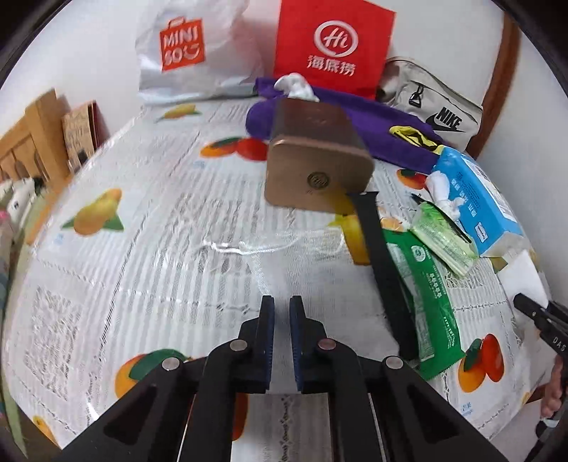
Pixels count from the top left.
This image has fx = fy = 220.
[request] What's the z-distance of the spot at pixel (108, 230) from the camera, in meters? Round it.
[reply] 0.15 m.
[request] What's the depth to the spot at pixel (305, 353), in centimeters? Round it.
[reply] 8 cm.
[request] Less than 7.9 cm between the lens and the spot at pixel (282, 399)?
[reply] No.
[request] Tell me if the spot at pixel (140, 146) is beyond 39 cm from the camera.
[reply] No.
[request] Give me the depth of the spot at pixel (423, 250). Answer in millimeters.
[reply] 168 mm.
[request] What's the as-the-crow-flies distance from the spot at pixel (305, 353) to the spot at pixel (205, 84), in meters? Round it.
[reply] 0.42 m.
